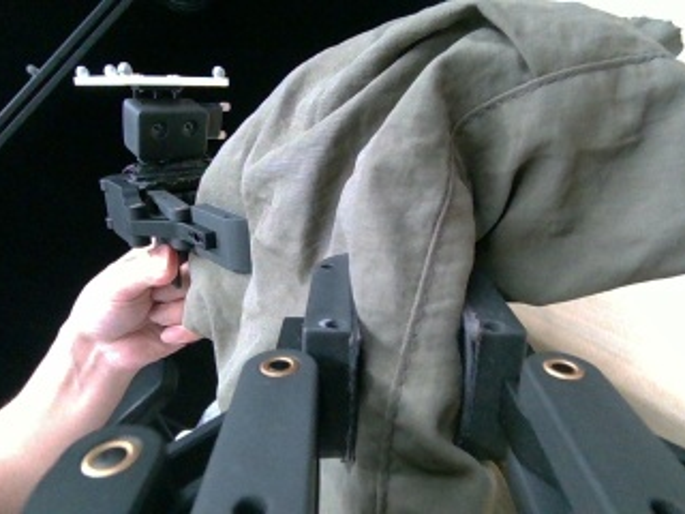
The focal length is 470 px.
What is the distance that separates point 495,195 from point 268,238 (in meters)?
0.07

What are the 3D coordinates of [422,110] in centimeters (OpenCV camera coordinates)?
(1.6, -2.9, 9.3)

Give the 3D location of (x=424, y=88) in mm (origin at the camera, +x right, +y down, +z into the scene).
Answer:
(17, -34, 94)

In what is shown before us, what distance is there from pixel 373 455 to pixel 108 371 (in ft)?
0.94

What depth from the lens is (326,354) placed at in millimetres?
78

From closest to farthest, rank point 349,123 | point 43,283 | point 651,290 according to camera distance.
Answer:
point 349,123 < point 651,290 < point 43,283

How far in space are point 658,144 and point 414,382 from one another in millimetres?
75

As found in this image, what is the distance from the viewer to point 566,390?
6.6 cm

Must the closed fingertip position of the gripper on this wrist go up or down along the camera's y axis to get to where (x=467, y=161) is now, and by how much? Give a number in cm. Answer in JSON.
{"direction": "up", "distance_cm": 2.7}

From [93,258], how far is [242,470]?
1168 millimetres

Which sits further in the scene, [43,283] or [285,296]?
[43,283]

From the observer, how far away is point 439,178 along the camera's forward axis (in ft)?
0.30

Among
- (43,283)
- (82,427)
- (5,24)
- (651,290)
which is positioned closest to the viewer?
(651,290)

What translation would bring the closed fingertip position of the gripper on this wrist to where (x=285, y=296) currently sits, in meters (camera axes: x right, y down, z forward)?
(-0.027, 0.006, 0.033)

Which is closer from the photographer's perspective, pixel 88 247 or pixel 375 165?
pixel 375 165

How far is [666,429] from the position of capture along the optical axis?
160 mm

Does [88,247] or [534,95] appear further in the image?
[88,247]

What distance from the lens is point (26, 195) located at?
3.187ft

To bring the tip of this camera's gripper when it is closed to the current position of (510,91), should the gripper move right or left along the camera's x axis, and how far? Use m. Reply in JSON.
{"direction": "right", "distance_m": 0.025}

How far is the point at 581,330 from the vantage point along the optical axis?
0.676 ft

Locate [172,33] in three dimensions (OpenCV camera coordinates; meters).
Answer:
(-0.361, -0.474, 0.984)

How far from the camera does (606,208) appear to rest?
106 millimetres

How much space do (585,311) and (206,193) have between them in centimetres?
18.3

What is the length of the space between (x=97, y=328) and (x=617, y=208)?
0.961 ft

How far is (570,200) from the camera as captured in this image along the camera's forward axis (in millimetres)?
106

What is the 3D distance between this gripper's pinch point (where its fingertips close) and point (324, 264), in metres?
0.01

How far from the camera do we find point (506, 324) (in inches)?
3.05
